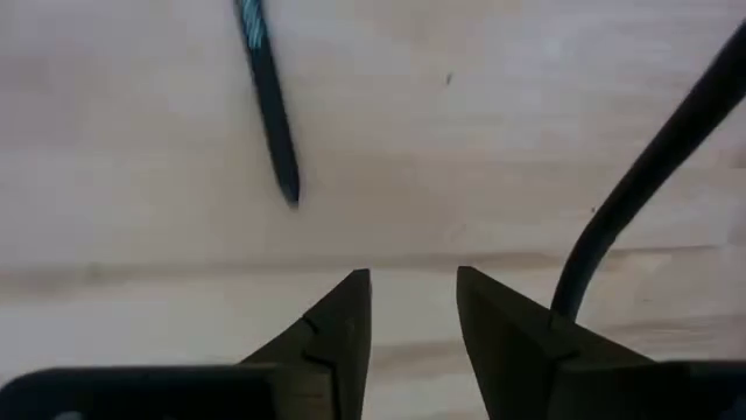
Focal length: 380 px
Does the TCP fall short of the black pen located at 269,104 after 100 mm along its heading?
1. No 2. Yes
1

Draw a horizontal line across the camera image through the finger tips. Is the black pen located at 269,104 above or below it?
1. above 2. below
1

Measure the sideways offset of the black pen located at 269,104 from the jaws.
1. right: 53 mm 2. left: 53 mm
2

